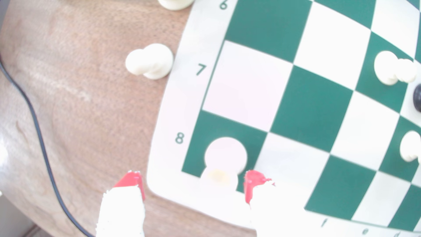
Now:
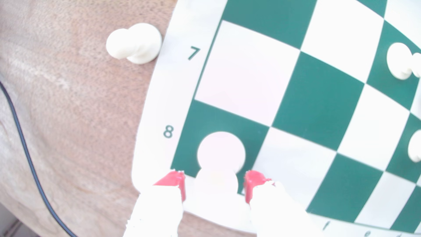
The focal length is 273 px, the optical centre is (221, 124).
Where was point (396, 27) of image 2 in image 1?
[382, 37]
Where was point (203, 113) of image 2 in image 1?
[210, 121]
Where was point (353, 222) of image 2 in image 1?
[350, 219]
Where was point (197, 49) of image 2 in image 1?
[204, 66]
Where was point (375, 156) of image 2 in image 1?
[367, 156]
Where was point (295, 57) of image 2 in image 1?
[288, 70]
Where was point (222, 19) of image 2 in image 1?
[225, 39]
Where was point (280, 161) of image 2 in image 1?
[278, 162]
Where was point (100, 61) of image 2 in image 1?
[119, 76]
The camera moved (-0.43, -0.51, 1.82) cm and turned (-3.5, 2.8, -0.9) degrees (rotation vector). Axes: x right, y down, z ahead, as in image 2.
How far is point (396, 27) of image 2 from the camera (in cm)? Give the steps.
Match in image 1: (382, 37)
Lens distortion: too large to triangulate
Depth ~ 10.0 cm
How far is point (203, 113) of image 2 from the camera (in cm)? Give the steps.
Match in image 1: (210, 121)
Lens distortion: small
With the camera's turn undone = (210, 121) rotated by (3.5, -2.8, 0.9) degrees = (197, 104)
Disparity in y = 104 - 113 = -9 px, too small to triangulate
Depth ~ 12.0 cm
